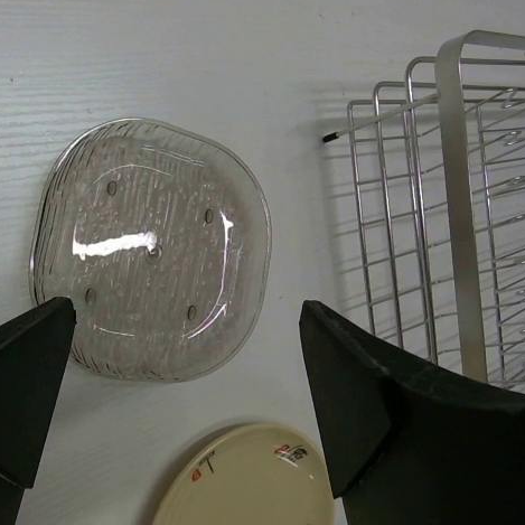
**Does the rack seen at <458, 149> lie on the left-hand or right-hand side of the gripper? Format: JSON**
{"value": "right"}

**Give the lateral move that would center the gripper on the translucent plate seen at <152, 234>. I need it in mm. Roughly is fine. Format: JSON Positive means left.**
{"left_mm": 24}

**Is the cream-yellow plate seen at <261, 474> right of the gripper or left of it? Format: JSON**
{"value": "right"}

